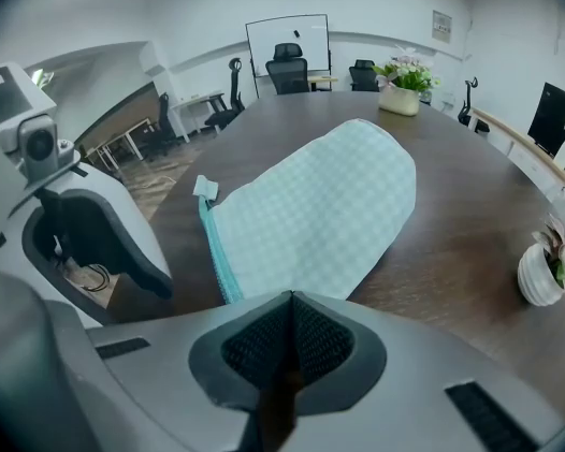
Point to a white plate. This photo doesn't show any white plate.
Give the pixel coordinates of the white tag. x=205, y=189
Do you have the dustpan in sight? no
